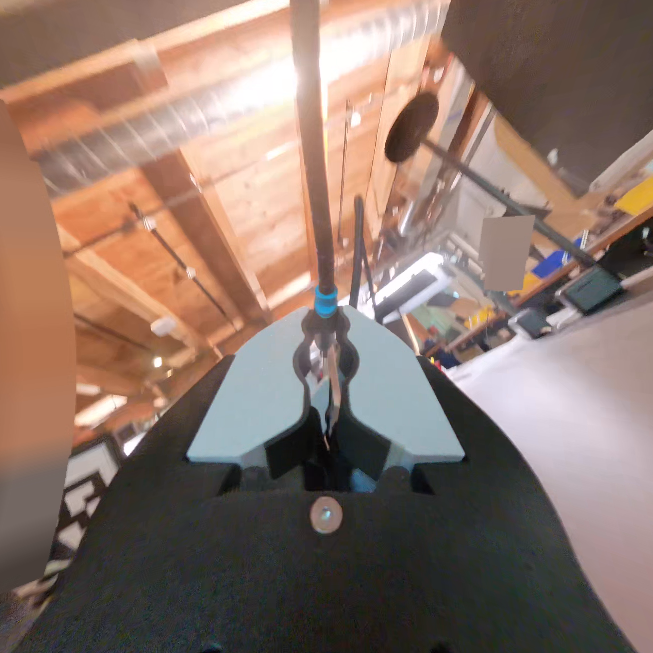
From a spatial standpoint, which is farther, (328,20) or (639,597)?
(328,20)

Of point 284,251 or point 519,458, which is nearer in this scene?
point 519,458

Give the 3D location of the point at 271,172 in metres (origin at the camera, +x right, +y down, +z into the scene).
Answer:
(-0.628, -1.764, 3.132)

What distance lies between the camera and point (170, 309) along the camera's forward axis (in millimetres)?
3890

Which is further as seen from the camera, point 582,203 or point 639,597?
point 582,203

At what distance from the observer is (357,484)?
0.178 metres

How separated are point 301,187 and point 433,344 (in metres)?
3.163

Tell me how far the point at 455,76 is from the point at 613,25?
3430 mm

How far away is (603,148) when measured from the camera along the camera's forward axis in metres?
0.361

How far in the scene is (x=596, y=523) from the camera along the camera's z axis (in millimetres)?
157

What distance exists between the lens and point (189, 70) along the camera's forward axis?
201.5 cm

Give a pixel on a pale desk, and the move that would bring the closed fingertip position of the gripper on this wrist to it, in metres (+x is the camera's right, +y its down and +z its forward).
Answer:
[565, 406], offset (0.252, 0.092, 0.144)

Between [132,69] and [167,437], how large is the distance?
2.659m

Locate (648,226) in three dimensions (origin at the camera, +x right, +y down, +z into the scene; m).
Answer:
(1.512, -0.471, 1.289)

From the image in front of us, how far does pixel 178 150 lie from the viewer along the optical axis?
2116mm

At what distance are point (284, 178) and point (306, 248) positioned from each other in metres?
1.527

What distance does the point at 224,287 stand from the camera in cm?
422.8

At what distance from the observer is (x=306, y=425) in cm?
7.4
